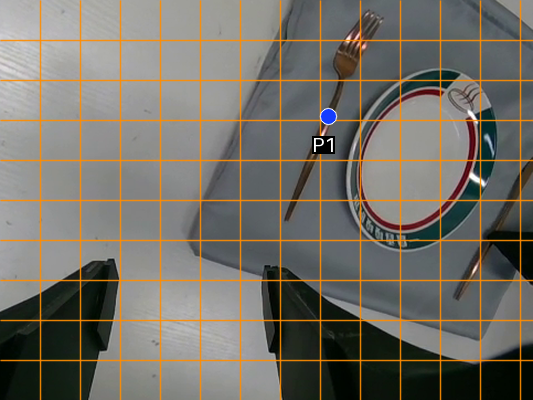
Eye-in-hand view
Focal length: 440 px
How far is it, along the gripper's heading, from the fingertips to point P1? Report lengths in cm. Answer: Roughly 28.2 centimeters ahead of the tips.
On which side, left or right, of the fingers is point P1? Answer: Should be right.
